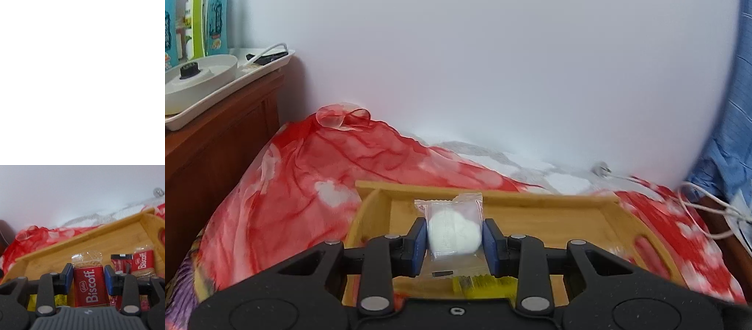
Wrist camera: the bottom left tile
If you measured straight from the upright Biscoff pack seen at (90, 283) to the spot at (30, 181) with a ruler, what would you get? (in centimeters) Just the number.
47.5

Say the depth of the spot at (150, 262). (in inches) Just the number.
7.7

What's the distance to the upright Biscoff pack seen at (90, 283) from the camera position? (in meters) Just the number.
0.126

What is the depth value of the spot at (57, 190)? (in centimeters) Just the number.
48.0

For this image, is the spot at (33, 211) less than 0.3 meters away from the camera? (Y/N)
N.

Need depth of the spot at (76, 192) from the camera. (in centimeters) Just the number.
47.3

